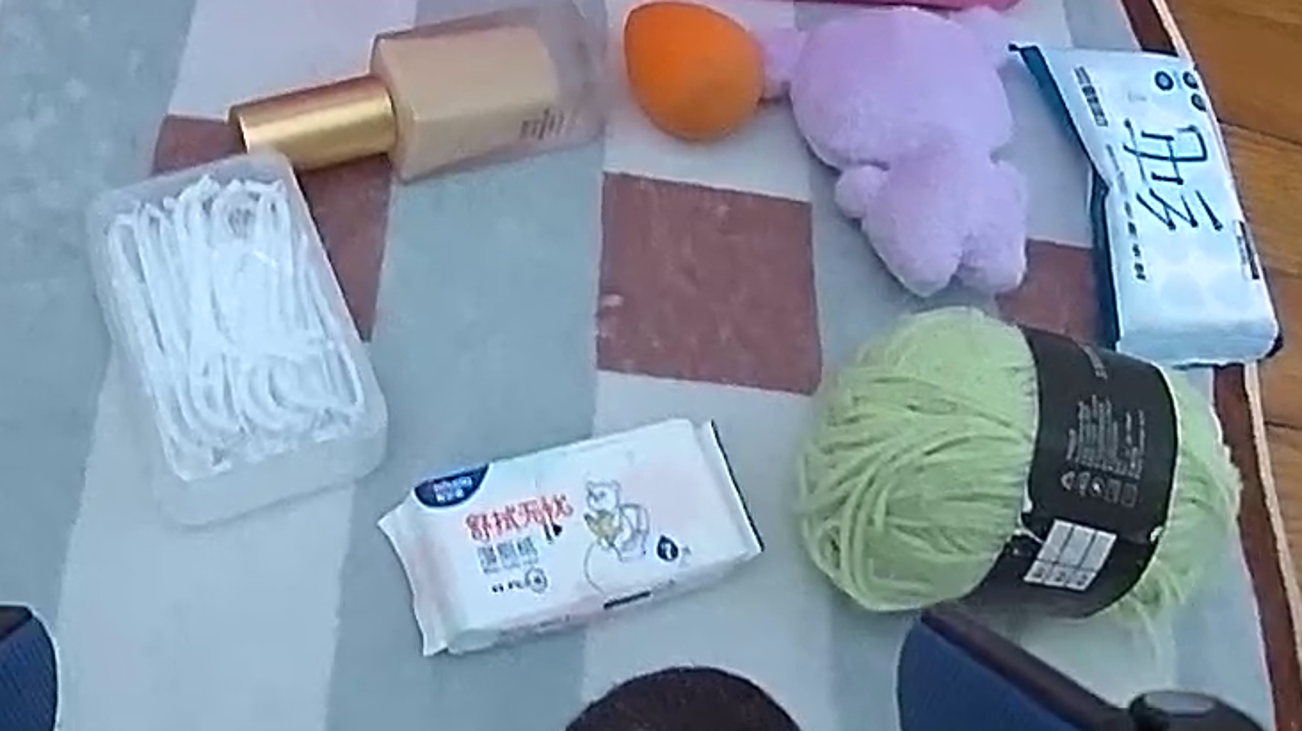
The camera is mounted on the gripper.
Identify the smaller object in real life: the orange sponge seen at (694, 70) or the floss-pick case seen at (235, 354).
The orange sponge.
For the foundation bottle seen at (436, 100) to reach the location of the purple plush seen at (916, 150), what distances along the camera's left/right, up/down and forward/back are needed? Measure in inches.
5.9 in right / 0.4 in down / 0.6 in forward.
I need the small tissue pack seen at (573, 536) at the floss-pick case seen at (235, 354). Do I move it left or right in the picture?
Left.
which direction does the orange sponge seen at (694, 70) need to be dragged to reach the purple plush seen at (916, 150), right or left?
Right.
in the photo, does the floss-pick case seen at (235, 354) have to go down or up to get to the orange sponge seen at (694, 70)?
Up.
